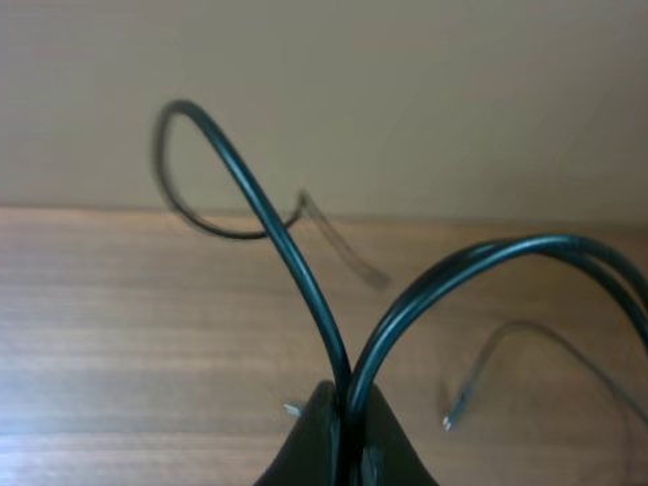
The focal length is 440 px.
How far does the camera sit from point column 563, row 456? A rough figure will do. Point column 563, row 456 sits about 37 centimeters away.
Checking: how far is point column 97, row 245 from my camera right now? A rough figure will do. It's roughly 48 centimeters from the lens.
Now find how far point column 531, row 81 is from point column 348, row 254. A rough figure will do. Estimated: 25 centimeters.
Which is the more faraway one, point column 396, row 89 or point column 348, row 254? point column 348, row 254
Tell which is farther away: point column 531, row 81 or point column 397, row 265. Point column 397, row 265 sits farther back.
